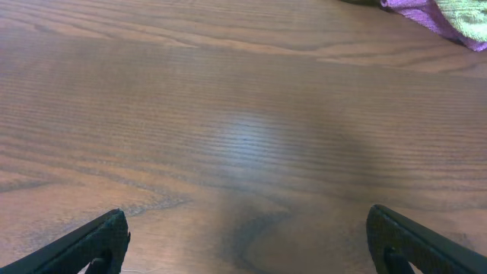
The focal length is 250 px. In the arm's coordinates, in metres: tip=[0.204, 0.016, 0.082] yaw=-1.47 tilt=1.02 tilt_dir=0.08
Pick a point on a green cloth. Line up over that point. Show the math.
Green cloth: at (464, 12)
Spot straight below the gripper: (236, 259)
Offset right in the image ~ 0.256 m
Offset up in the image ~ 0.251 m
Image right, in the arm's axes = (cos(yaw), sin(yaw)) = (cos(-1.47), sin(-1.47)) = (0.101, -0.995)
Image up, in the arm's axes = (-sin(yaw), cos(yaw)) = (0.995, 0.101)
Move = offset right * image right + offset up * image up = 0.256 * (0.101, -0.995) + 0.251 * (0.995, 0.101) = (0.276, -0.229) m
Goal = tip + move = (0.204, 0.016) + (0.276, -0.229) = (0.480, -0.213) m
Length of the move = sqrt(0.276**2 + (-0.229)**2) = 0.359 m
Lined up before the move (within 0.02 m)? 0.359 >= 0.02, so no
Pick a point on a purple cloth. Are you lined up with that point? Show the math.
Purple cloth: at (421, 11)
Spot straight below the gripper: (236, 259)
Offset right in the image ~ 0.241 m
Offset up in the image ~ 0.296 m
Image right, in the arm's axes = (cos(yaw), sin(yaw)) = (cos(-1.47), sin(-1.47)) = (0.101, -0.995)
Image up, in the arm's axes = (-sin(yaw), cos(yaw)) = (0.995, 0.101)
Move = offset right * image right + offset up * image up = 0.241 * (0.101, -0.995) + 0.296 * (0.995, 0.101) = (0.319, -0.210) m
Goal = tip + move = (0.204, 0.016) + (0.319, -0.210) = (0.523, -0.194) m
Length of the move = sqrt(0.319**2 + (-0.210)**2) = 0.382 m
Lined up (within 0.02 m)? 0.382 >= 0.02, so no
